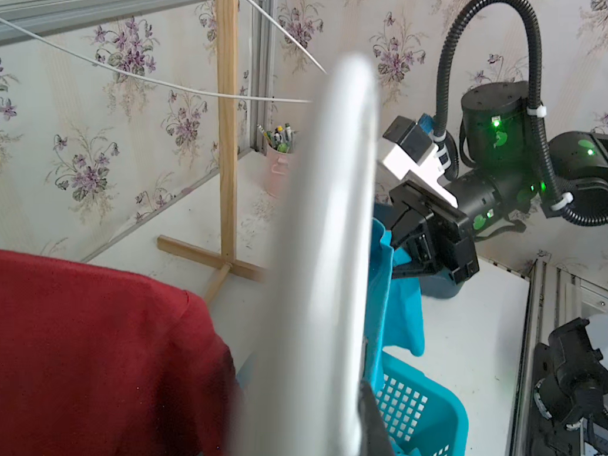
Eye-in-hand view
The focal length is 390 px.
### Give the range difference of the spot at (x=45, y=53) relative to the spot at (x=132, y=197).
Close to -24.2 cm.

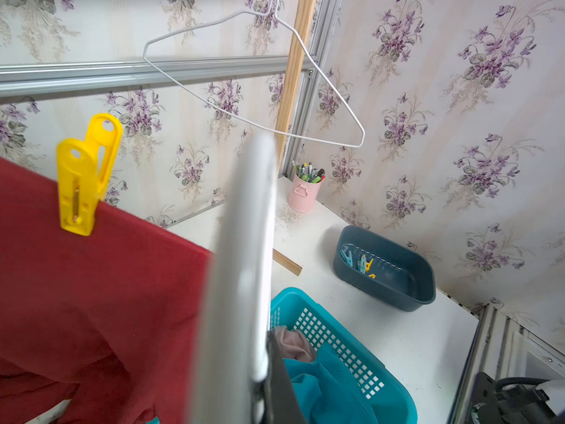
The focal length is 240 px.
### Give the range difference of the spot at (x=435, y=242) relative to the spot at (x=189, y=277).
Close to 61.5 cm.

